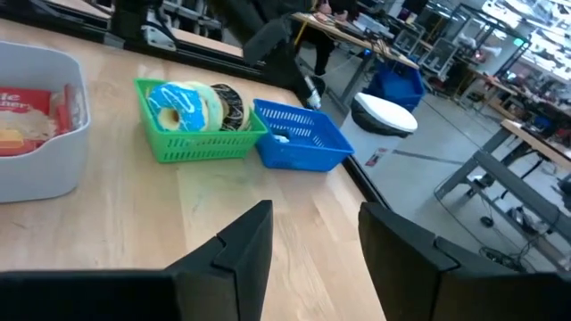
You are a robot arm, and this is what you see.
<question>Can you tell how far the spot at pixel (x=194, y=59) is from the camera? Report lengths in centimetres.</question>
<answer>57.5 cm</answer>
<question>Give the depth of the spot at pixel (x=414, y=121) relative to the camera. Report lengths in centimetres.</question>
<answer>176.4 cm</answer>
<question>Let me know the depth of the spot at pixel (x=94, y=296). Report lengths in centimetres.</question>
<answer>3.6 cm</answer>
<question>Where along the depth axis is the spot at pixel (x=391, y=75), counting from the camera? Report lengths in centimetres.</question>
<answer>298.0 cm</answer>
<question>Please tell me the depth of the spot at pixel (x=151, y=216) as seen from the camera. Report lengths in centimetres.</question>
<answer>29.3 cm</answer>
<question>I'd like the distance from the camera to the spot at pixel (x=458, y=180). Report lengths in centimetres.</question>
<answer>248.6 cm</answer>
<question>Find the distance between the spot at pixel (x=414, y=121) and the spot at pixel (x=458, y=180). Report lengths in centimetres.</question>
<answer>108.7 cm</answer>
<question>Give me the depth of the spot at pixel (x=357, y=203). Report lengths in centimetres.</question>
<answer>46.5 cm</answer>
